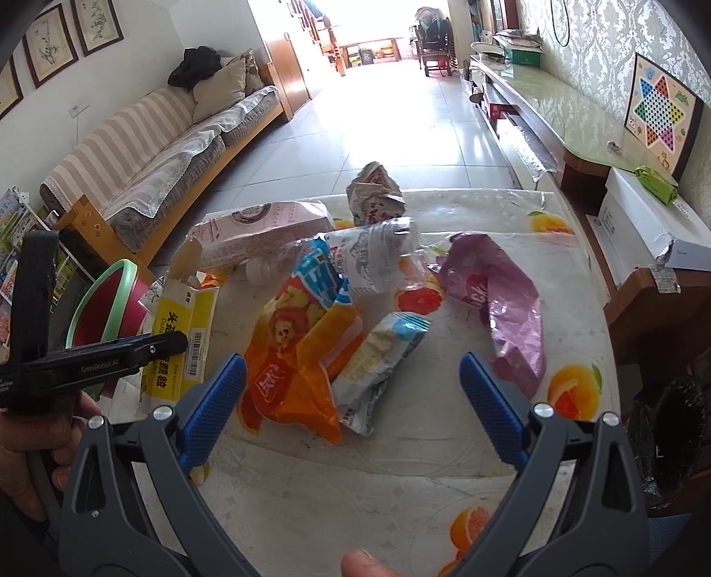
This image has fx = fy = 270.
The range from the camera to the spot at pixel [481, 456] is 5.5 in.
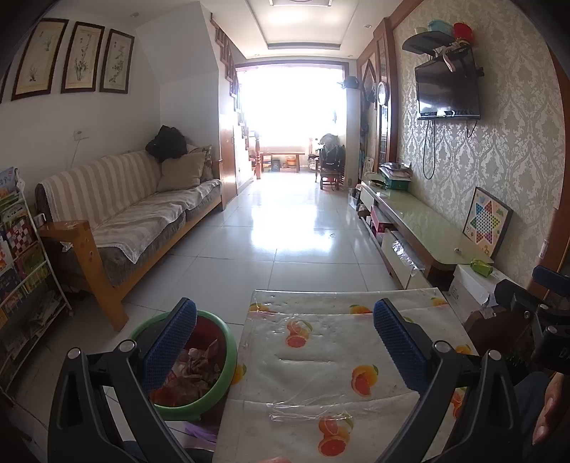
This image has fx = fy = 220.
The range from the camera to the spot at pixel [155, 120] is 79.6 in.
